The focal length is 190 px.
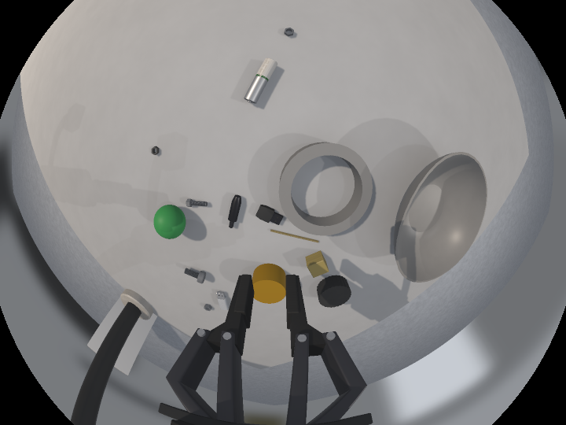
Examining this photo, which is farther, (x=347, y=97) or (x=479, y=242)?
(x=479, y=242)

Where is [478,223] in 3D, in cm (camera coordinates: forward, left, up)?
(16.8, -29.5, -1.7)

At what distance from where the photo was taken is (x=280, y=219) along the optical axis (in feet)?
0.706

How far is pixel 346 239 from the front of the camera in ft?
0.765

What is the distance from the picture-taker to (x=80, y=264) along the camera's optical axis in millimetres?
1170

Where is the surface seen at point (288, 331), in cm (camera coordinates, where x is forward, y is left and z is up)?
(32.0, -1.0, -24.0)

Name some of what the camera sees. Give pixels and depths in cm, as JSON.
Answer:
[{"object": "bolt", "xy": [195, 203], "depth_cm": 20.6}, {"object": "ball", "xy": [169, 221], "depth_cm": 18.3}, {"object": "block", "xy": [317, 264], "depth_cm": 22.1}, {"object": "plug", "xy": [234, 210], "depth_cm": 20.5}, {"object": "USB stick", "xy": [269, 215], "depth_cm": 21.1}, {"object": "cylinder", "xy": [269, 283], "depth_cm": 22.0}]

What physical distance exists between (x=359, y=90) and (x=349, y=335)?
0.453 metres

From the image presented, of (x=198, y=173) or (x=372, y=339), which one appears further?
(x=372, y=339)

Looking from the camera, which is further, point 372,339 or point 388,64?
point 372,339

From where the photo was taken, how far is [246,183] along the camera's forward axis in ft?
0.672

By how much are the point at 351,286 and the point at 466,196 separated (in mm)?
235

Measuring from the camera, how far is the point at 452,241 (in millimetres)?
205

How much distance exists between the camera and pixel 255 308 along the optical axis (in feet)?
0.950

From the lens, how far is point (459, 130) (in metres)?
0.166

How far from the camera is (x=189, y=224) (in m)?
0.226

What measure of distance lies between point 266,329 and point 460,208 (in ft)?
1.335

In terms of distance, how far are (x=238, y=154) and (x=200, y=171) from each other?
0.167 feet
